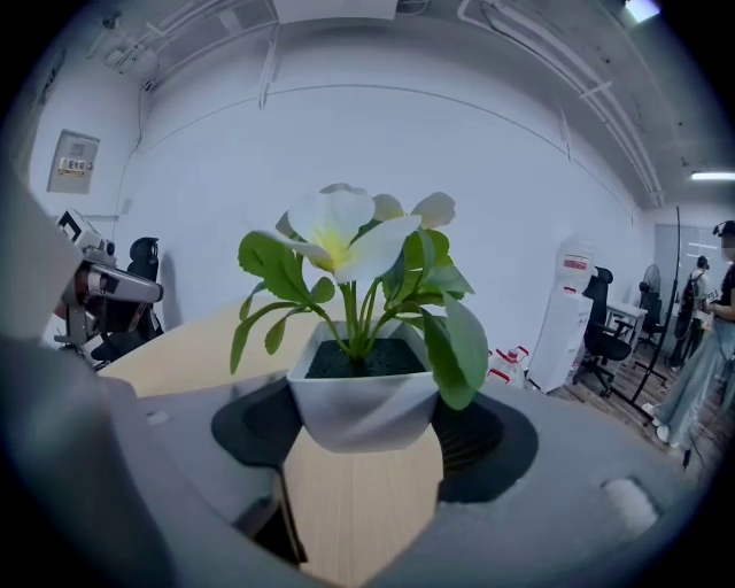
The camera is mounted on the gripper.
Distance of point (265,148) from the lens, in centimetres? 77.3 centimetres
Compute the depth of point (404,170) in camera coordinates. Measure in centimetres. 83.7 centimetres
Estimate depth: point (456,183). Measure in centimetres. 85.5 centimetres
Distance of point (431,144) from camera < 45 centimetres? No
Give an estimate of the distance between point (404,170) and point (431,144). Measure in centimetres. 25.2 centimetres
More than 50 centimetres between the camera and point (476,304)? Yes
